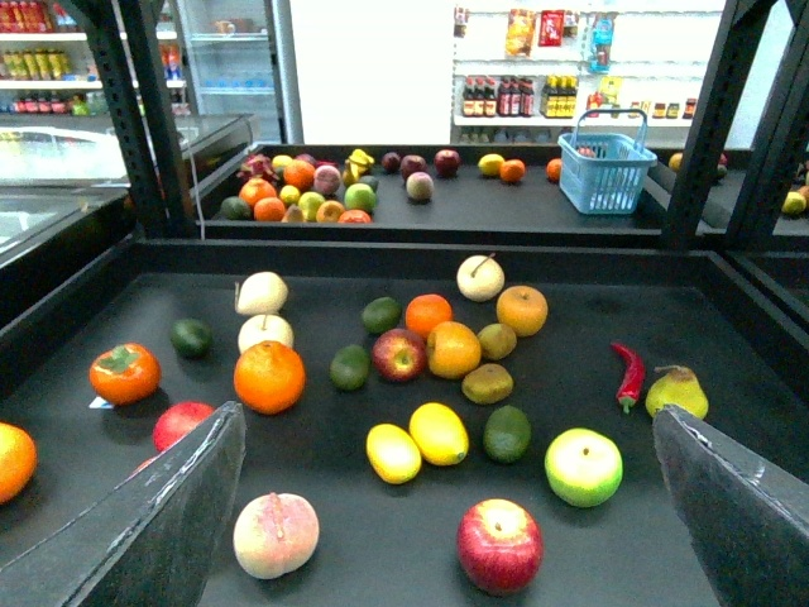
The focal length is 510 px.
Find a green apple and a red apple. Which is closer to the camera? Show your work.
Green apple: at (582, 467), depth ≈ 55.4 cm
Red apple: at (499, 545), depth ≈ 47.0 cm
Comparison: 47.0 < 55.4
Closer to the camera: red apple
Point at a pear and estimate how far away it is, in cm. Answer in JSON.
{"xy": [679, 391], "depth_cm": 65.7}
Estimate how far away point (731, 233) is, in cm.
105.1
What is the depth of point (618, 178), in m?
1.30
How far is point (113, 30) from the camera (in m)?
0.87
